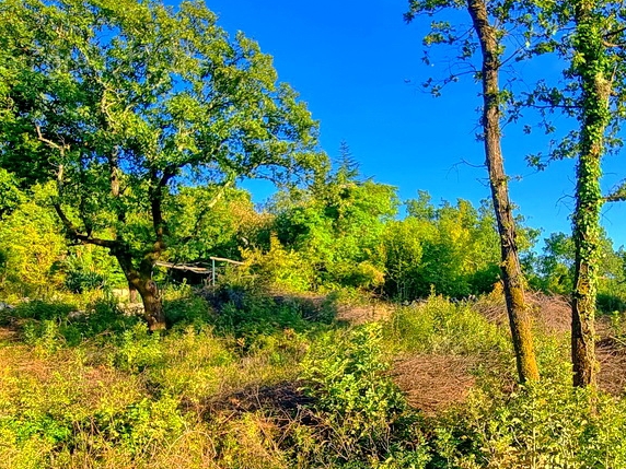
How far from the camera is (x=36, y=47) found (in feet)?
41.3

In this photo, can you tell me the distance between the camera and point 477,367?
7.13 metres

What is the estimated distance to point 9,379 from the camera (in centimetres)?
799

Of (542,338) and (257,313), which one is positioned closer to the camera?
(542,338)

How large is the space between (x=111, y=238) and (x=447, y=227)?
1618cm

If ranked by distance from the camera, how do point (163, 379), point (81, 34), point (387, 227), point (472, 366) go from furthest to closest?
point (387, 227) > point (81, 34) > point (163, 379) > point (472, 366)

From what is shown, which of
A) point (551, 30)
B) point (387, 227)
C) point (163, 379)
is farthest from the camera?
point (387, 227)

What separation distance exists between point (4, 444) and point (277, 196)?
26.4 m

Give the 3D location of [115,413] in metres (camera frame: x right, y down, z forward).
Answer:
(-2.66, 2.60, 6.84)

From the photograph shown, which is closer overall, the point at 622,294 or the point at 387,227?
the point at 622,294

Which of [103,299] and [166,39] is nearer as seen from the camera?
[166,39]

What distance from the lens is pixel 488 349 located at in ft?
26.4

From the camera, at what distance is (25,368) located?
9276 millimetres

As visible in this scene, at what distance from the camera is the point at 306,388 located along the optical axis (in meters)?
7.15

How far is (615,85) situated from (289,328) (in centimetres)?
911

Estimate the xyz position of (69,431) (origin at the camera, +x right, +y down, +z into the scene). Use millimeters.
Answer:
(-3226, 2789, 6790)

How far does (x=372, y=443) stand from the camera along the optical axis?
564 centimetres

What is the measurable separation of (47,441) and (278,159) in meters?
8.71

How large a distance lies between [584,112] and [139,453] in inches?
297

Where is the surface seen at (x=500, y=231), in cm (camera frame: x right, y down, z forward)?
(289, -1, 658)

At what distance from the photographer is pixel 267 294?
16.6m

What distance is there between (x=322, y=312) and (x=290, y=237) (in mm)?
12010

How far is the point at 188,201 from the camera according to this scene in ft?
44.1
